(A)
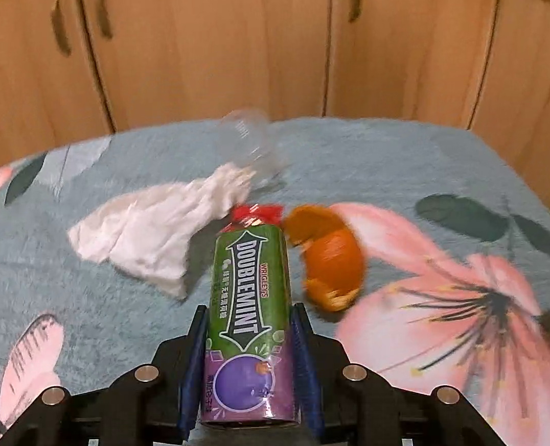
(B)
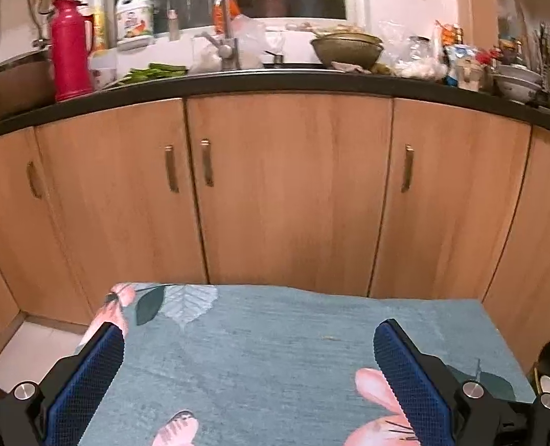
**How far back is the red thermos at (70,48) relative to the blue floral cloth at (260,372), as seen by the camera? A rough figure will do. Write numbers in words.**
three hundred fifty-two millimetres

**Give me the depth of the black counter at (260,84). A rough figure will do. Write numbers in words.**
five hundred sixty-six millimetres

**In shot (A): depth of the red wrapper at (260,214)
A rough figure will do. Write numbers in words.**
two hundred millimetres

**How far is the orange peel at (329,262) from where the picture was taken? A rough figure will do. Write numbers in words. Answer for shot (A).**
one hundred sixty-eight millimetres

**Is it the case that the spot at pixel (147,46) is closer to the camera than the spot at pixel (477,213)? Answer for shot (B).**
no

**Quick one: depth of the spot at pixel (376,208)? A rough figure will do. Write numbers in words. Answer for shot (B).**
six hundred eighty-nine millimetres

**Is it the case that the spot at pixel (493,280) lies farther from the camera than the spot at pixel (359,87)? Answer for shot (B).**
yes

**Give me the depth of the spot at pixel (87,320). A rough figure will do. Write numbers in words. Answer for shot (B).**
eight hundred ninety-seven millimetres

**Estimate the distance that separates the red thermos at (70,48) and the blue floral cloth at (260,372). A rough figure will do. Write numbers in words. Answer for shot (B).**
one thousand nine millimetres

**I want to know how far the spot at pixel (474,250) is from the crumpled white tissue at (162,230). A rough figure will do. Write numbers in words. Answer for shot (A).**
two hundred fifteen millimetres

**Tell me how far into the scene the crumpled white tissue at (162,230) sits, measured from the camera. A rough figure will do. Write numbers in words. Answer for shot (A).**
one hundred seventy-eight millimetres

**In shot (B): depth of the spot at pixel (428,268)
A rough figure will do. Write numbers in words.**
seven hundred fifty-nine millimetres

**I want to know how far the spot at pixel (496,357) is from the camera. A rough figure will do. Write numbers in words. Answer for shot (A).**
one hundred forty-two millimetres

